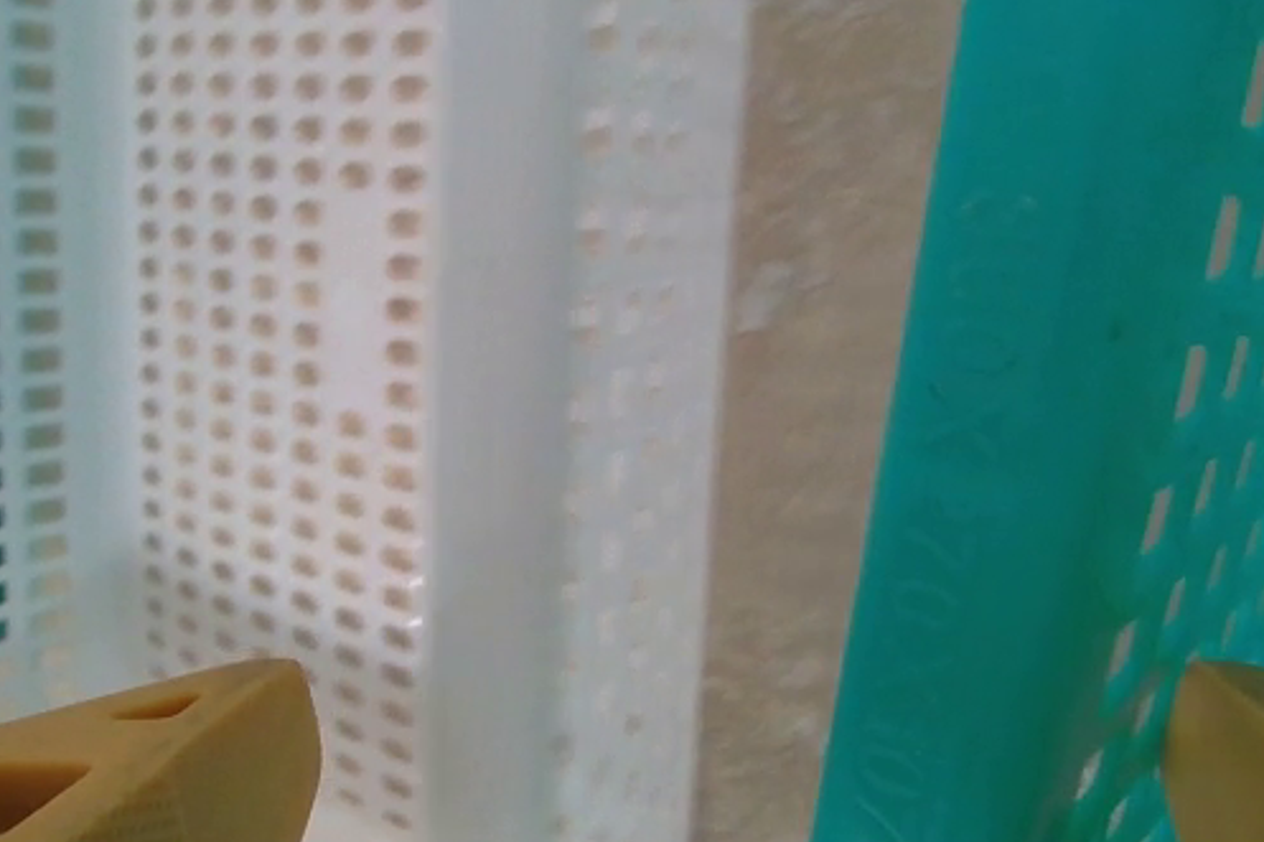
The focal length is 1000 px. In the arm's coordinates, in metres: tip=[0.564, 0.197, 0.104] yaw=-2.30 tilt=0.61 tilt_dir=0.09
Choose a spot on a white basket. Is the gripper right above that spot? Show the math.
White basket: pixel (334, 77)
Spot straight below the gripper: (967, 521)
Offset right in the picture ≈ -0.141 m
Offset up in the picture ≈ 0.084 m
Picture right, in the arm's axes = (cos(yaw), sin(yaw)) = (cos(-2.30), sin(-2.30)) = (-0.666, -0.746)
Picture up, in the arm's axes = (-sin(yaw), cos(yaw)) = (0.746, -0.666)
Move = offset right × picture right + offset up × picture up = -0.141 × (-0.666, -0.746) + 0.084 × (0.746, -0.666) = (0.157, 0.049) m
Goal = tip + move = (0.564, 0.197) + (0.157, 0.049) = (0.721, 0.246) m
Distance to move = √(0.157² + 0.049²) = 0.164 m
Lined up (within 0.02 m)? 0.164 ≥ 0.02, so no
